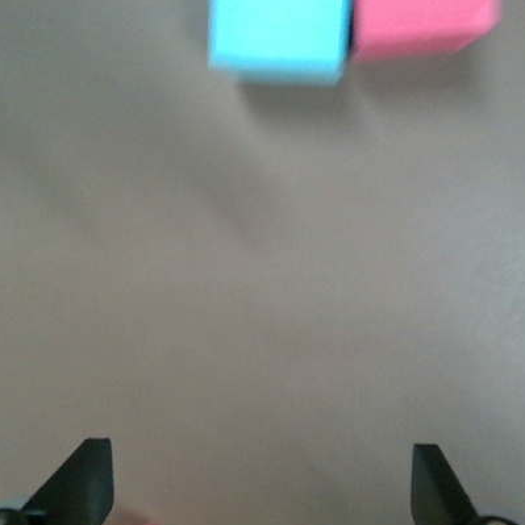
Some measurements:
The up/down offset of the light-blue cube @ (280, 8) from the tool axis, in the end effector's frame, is 17.6 centimeters up.
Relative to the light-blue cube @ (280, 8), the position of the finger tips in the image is lower.
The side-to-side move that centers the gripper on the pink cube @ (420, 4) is 6.5 centimeters right.
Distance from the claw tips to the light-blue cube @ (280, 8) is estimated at 19.2 centimeters.
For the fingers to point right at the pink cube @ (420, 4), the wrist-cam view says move up.
